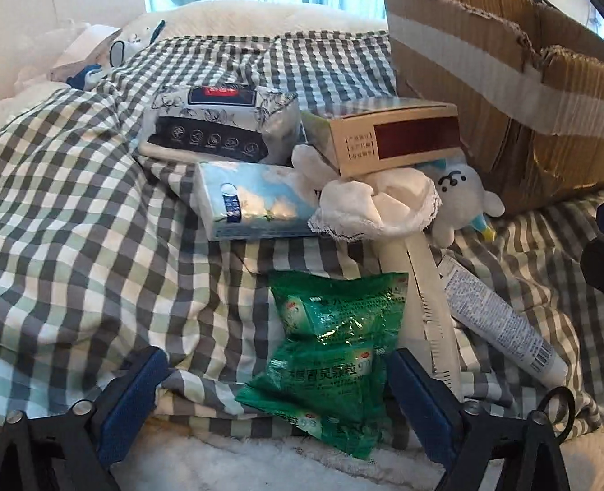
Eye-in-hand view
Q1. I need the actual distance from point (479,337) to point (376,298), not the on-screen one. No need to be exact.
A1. Approximately 77mm

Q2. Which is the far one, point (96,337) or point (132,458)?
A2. Point (96,337)

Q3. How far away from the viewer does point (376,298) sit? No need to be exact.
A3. Approximately 123mm

